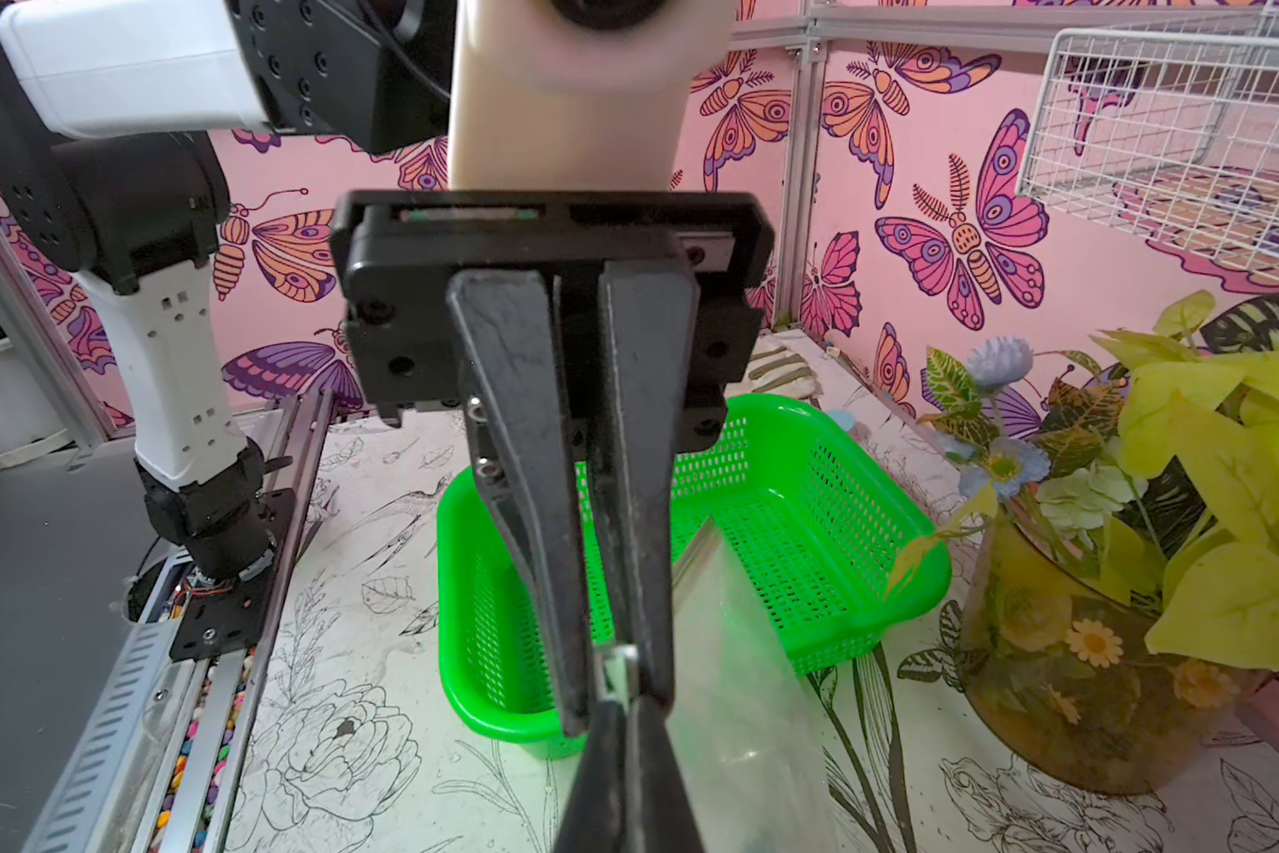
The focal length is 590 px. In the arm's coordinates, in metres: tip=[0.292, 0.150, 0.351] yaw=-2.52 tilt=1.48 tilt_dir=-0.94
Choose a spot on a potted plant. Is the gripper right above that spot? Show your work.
Potted plant: pixel (1260, 560)
Spot straight below the gripper: below the image
Gap right in the image: about 0.246 m
Gap up in the image: about 0.117 m
Image right, in the arm's axes = (cos(yaw), sin(yaw)) = (cos(-2.52), sin(-2.52)) = (-0.813, -0.582)
Image up, in the arm's axes = (-sin(yaw), cos(yaw)) = (0.582, -0.813)
Move = gap right * image right + gap up * image up = 0.246 * (-0.813, -0.582) + 0.117 * (0.582, -0.813) = (-0.132, -0.238) m
New position = tip + move = (0.292, 0.150) + (-0.132, -0.238) = (0.160, -0.088) m
Distance to move = sqrt((-0.132)^2 + (-0.238)^2) = 0.272 m
Lined up (within 0.02 m)? 0.272 >= 0.02, so no
